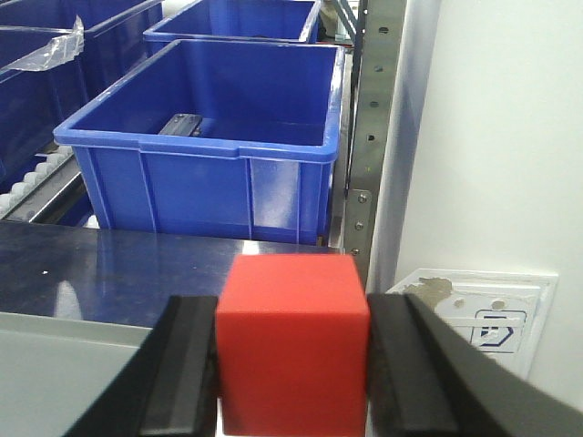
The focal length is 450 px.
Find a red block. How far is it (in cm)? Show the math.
Pixel: (292, 311)
Edge pixels: (218, 345), (366, 345)
Apparent size = 366 - 218 = 148 px
True size ≈ 3.1 cm
Distance from the camera = focal length · true size / apparent size = 450 · 3.1 / 148 = 9.4 cm
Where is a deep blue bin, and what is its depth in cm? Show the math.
Pixel: (251, 177)
Edge pixels: (60, 125), (337, 146)
Apparent size = √((337 - 60)² + (146 - 125)²) = 278 px
True size ≈ 34.7 cm
Distance from the camera = focal length · true size / apparent size = 450 · 34.7 / 278 = 56.2 cm
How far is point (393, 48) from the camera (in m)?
0.609
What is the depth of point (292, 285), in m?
0.101
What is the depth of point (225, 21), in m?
1.305
